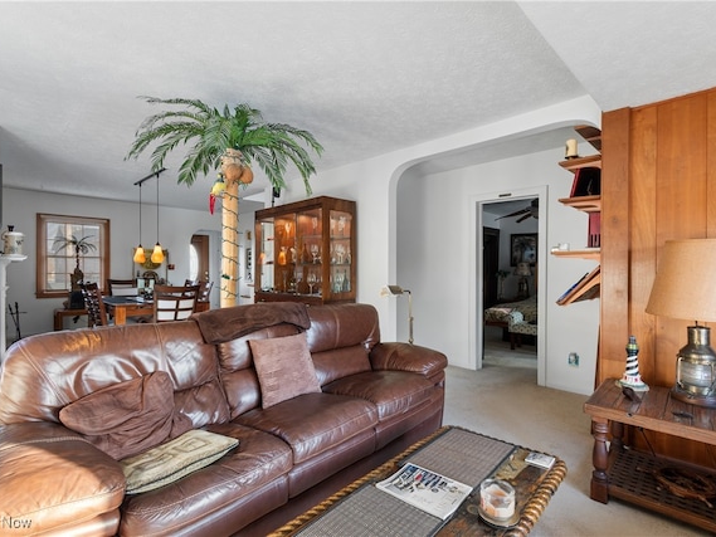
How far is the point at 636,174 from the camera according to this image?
2.29 meters

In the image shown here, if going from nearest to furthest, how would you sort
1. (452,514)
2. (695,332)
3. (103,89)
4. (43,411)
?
1. (452,514)
2. (43,411)
3. (695,332)
4. (103,89)

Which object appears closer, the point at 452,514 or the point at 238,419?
the point at 452,514

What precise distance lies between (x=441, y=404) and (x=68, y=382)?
2.27m

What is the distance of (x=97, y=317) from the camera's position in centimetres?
474

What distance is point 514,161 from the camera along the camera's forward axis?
4.30m

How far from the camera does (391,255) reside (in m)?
4.17

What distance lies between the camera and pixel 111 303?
174 inches

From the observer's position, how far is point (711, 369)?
1879 mm

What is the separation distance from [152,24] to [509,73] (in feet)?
6.77

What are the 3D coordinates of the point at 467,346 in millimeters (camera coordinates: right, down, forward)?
(1383, 984, 4725)

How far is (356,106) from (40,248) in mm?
6267

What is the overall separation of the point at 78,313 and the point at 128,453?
5.79m

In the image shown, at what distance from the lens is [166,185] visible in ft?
19.0

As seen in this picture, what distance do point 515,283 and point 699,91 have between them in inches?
251

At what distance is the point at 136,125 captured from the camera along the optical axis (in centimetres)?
336

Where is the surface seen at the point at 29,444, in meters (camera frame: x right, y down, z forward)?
(-1.16, 0.62, 1.35)

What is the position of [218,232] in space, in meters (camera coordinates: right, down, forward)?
(-3.21, -0.84, 8.72)

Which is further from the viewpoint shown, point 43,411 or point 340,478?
point 340,478

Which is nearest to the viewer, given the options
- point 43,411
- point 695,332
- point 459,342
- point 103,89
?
point 43,411

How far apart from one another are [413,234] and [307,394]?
3.43 meters

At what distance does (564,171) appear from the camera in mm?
3933

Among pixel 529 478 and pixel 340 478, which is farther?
pixel 340 478
